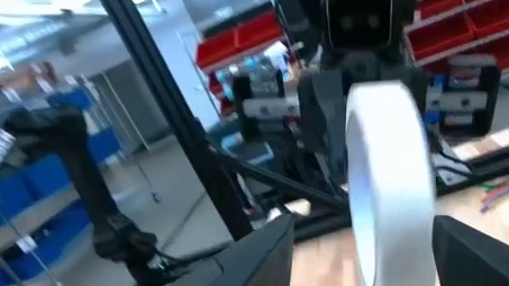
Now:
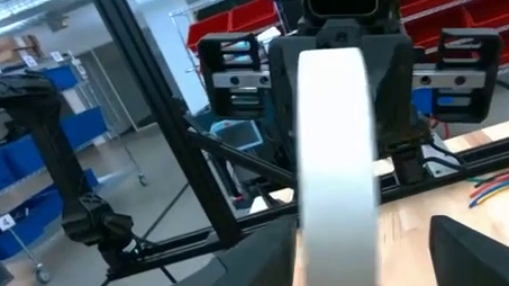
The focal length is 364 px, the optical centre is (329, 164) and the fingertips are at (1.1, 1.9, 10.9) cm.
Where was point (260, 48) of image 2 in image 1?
[283, 77]
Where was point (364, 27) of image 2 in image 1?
[381, 59]
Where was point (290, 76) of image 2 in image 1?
[323, 106]
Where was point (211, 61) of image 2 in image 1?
[242, 91]
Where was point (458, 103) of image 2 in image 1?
[464, 120]
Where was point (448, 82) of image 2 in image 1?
[455, 104]
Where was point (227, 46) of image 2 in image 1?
[254, 76]
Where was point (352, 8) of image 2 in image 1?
[367, 41]
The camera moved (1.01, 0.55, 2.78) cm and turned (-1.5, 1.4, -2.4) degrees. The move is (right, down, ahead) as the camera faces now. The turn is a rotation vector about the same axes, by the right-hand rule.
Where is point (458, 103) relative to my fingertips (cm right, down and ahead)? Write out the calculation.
Same point in image 1: (464, 120)
Lens distortion: small, but there's too little parallax to triangulate reliably
Depth ≈ 23.6 cm
Right of the camera = (x − centre x) × depth / focal length = (458 − 329) × 23.6 / 364 = 8.4 cm
Down from the camera = (y − centre y) × depth / focal length = (103 − 164) × 23.6 / 364 = -4.0 cm
From the fingertips = (right, down, depth) − fingertips = (8.4, -4.0, 23.6) − (1.1, 1.9, 10.9) = (7.3, -5.9, 12.7) cm
Would closing now pinch that exact spot? no
